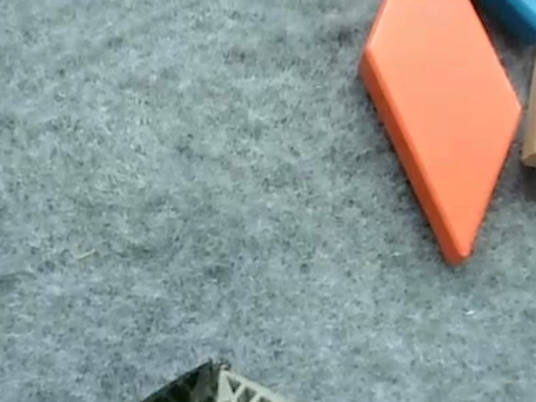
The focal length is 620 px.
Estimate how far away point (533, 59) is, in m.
0.135
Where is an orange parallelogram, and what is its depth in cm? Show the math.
Pixel: (440, 98)
Edge pixels: (386, 131), (506, 76)
Size in pixels = √((506 − 386)² + (131 − 76)²) = 132 px
True size ≈ 2.6 cm
Distance = focal length × true size ÷ size in pixels = 620 × 2.6 ÷ 132 = 12.2 cm
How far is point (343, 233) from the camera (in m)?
0.135
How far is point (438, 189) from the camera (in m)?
0.126
